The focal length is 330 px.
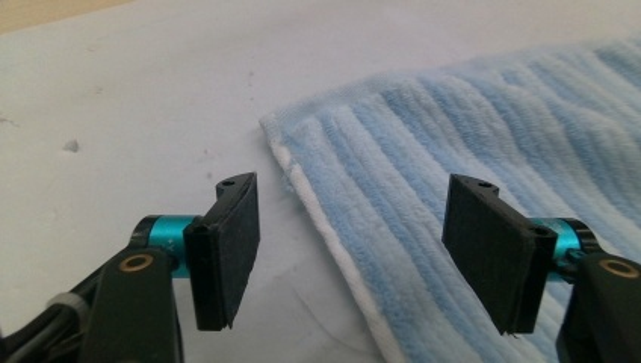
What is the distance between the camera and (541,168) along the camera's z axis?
0.146 meters

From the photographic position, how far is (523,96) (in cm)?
15.8

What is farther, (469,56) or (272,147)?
(469,56)

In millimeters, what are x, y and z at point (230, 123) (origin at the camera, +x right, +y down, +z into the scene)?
(-41, -26, 148)

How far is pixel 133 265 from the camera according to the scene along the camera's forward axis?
6.1cm

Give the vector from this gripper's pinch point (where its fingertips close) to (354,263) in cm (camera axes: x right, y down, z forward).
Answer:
(0.2, 2.2, 0.2)

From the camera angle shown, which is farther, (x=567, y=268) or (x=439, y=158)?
(x=439, y=158)

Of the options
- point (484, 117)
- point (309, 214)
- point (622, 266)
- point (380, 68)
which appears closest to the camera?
point (622, 266)

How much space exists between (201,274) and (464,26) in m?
0.213

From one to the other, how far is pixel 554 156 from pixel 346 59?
0.364 ft

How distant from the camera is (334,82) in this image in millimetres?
168

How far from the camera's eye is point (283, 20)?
0.194 meters

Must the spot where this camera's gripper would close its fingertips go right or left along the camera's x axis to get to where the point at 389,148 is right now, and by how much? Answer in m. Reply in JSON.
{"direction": "right", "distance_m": 0.020}

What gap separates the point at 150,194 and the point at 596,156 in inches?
7.53

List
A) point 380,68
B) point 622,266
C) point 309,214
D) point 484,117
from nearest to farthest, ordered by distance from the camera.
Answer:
point 622,266
point 309,214
point 484,117
point 380,68

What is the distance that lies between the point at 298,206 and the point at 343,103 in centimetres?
5.8

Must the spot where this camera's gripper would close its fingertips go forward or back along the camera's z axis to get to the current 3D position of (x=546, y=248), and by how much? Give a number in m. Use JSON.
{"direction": "back", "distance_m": 0.047}

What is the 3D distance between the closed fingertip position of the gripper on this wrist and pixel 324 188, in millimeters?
20

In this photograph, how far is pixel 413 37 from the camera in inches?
7.66

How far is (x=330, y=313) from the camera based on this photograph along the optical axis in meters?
0.108

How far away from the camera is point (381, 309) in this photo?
0.108 m

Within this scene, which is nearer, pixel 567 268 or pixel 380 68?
pixel 567 268

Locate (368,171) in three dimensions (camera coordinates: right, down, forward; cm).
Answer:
(1.9, -0.4, 13.6)

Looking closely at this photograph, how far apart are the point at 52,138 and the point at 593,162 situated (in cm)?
23.5

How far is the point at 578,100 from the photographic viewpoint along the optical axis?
0.166m

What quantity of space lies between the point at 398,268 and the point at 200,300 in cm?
7.0

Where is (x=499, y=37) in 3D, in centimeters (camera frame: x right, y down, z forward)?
(11.1, -8.9, 20.1)
